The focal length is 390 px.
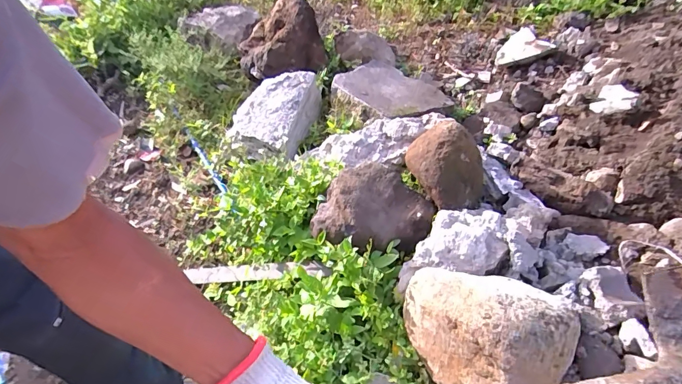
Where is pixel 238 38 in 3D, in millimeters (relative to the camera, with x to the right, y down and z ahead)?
(-519, -785, 2020)

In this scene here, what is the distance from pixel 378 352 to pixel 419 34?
1.606m

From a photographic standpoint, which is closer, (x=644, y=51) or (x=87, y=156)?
(x=87, y=156)

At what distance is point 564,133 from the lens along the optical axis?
4.128ft

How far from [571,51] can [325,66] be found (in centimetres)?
100.2

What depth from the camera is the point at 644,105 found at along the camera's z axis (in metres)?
1.225

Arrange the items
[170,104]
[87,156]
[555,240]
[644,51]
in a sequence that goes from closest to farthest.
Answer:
[87,156]
[555,240]
[644,51]
[170,104]

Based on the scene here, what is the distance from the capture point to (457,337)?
28.88 inches

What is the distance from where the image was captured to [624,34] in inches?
60.66

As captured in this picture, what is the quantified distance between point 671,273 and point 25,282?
741 mm

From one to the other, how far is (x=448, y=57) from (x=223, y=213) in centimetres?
121.5

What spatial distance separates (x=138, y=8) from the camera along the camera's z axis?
2.035 metres

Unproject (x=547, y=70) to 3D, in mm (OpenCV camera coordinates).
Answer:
(840, -495, 1562)

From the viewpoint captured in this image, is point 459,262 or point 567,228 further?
point 567,228

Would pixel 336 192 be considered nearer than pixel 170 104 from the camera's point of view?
Yes

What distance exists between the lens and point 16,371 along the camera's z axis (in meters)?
1.050

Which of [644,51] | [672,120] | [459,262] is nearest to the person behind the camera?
[459,262]

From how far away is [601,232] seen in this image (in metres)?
0.992

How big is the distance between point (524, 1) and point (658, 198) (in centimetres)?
132.2

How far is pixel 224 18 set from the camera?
6.326 ft

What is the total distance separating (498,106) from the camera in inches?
56.79

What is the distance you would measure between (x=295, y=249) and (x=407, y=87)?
2.619ft

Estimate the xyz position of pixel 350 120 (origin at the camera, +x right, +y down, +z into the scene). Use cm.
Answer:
(3.3, -24.2, 133.4)
